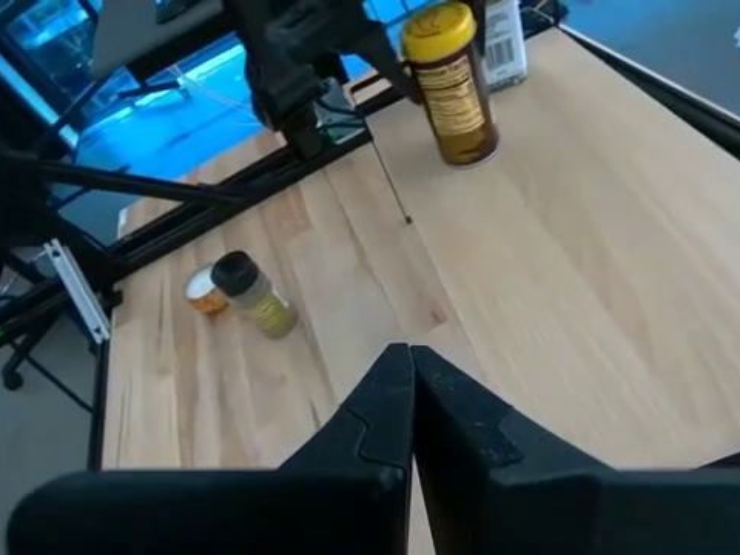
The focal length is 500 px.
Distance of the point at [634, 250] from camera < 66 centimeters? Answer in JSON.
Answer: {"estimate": true}
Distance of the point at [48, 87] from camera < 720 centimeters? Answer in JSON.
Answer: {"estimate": true}
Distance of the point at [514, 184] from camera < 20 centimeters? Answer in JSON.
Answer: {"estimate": false}
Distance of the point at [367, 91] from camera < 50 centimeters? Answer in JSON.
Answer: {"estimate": false}
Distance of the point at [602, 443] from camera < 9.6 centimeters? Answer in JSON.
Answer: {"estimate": false}
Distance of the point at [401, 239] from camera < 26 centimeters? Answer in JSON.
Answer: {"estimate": false}
